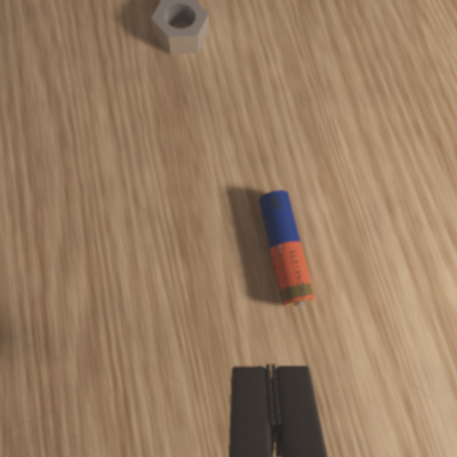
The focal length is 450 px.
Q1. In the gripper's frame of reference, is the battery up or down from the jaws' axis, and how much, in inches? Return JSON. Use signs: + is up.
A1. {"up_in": 0.5}

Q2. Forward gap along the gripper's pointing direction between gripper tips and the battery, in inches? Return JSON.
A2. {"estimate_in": 3.6}

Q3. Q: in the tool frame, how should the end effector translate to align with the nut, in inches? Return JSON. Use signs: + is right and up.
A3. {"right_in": -2.0, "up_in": 5.3}

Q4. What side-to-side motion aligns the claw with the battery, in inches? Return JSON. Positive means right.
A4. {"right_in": 0.6}

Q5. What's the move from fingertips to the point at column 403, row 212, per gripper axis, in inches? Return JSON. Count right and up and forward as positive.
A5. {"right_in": 3.6, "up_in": 0.7, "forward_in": 5.1}

